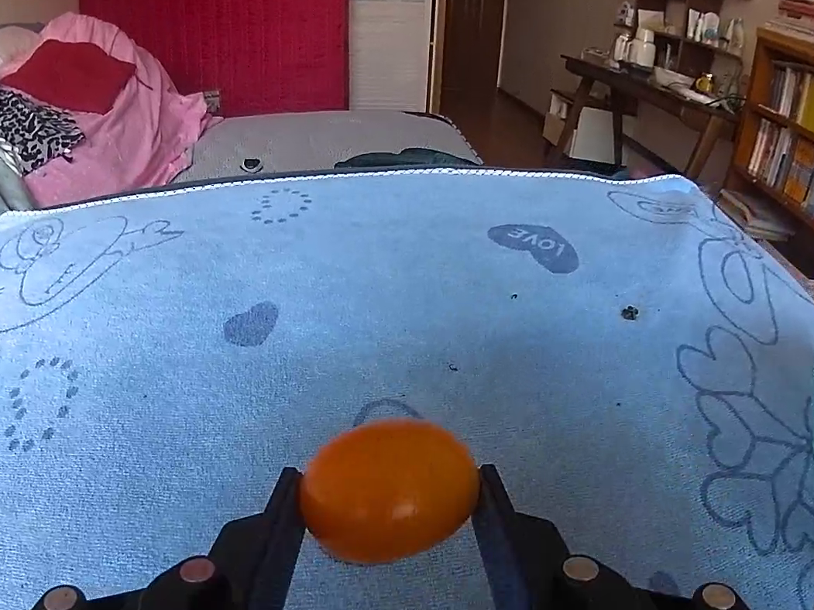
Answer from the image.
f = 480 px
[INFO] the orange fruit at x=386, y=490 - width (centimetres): 4
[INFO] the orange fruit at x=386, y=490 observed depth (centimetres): 10
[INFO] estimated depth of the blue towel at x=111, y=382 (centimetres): 22
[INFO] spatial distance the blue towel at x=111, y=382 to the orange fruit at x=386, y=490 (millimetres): 189
